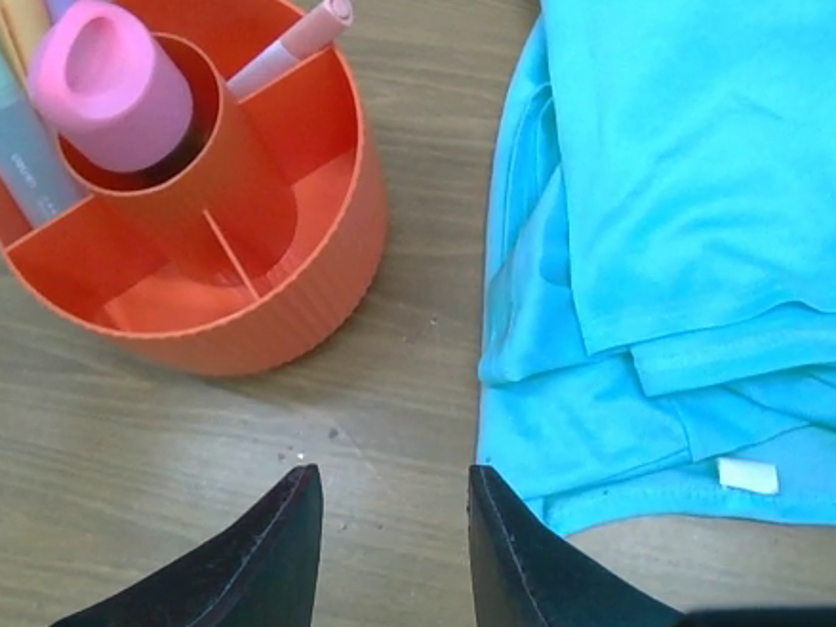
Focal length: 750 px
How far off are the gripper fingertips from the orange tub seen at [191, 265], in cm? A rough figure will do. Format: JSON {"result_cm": 21}
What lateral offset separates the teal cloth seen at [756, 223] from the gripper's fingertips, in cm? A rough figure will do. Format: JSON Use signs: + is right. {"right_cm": 16}
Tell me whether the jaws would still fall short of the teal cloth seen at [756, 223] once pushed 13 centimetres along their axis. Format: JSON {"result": true}
